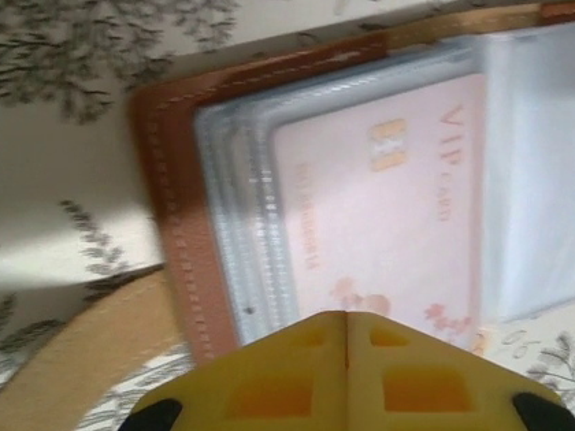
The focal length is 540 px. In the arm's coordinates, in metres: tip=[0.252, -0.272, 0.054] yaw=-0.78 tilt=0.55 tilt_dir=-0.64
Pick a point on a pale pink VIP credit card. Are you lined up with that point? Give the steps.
Pale pink VIP credit card: at (378, 178)
Spot straight below the gripper: (273, 254)
Offset right in the picture ~ 0.026 m
Offset up in the picture ~ 0.013 m
Picture right, in the arm's axes = (cos(yaw), sin(yaw)) = (cos(-0.78), sin(-0.78)) = (0.711, -0.703)
Picture up, in the arm's axes = (-sin(yaw), cos(yaw)) = (0.703, 0.711)
Move = offset right * picture right + offset up * picture up = 0.026 * (0.711, -0.703) + 0.013 * (0.703, 0.711) = (0.028, -0.009) m
Target = tip + move = (0.252, -0.272) + (0.028, -0.009) = (0.280, -0.281) m
Length of the move = sqrt(0.028**2 + (-0.009)**2) = 0.029 m
Lined up (within 0.02 m)? 0.029 >= 0.02, so no
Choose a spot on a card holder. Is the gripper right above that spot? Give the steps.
Card holder: at (533, 66)
Spot straight below the gripper: (273, 254)
Offset right in the picture ~ 0.073 m
Offset up in the picture ~ 0.033 m
Picture right, in the arm's axes = (cos(yaw), sin(yaw)) = (cos(-0.78), sin(-0.78)) = (0.711, -0.703)
Picture up, in the arm's axes = (-sin(yaw), cos(yaw)) = (0.703, 0.711)
Move = offset right * picture right + offset up * picture up = 0.073 * (0.711, -0.703) + 0.033 * (0.703, 0.711) = (0.075, -0.028) m
Target = tip + move = (0.252, -0.272) + (0.075, -0.028) = (0.327, -0.300) m
Length of the move = sqrt(0.075**2 + (-0.028)**2) = 0.080 m
Lined up (within 0.02 m)? 0.080 >= 0.02, so no
